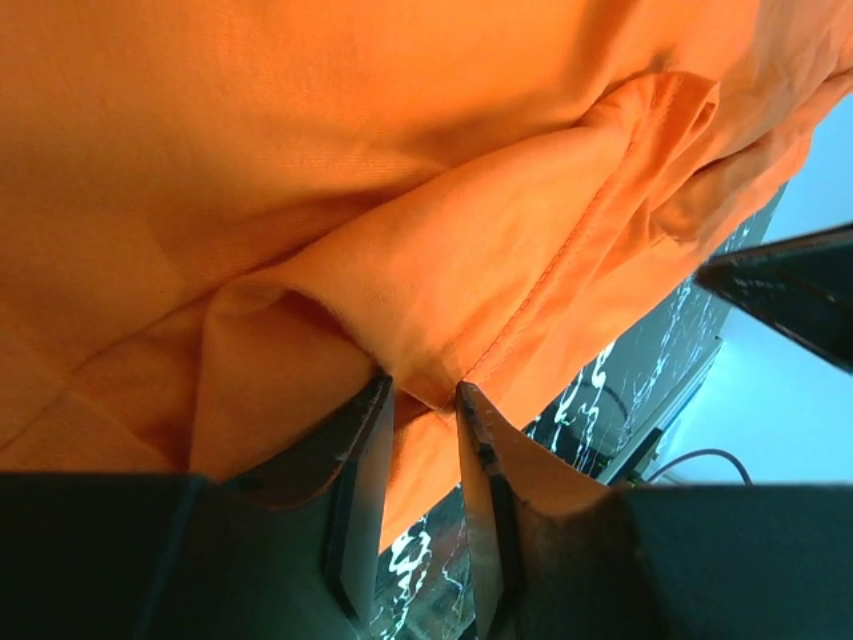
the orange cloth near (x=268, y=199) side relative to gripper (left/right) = left
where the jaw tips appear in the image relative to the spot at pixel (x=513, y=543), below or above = above
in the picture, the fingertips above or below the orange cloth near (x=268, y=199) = below
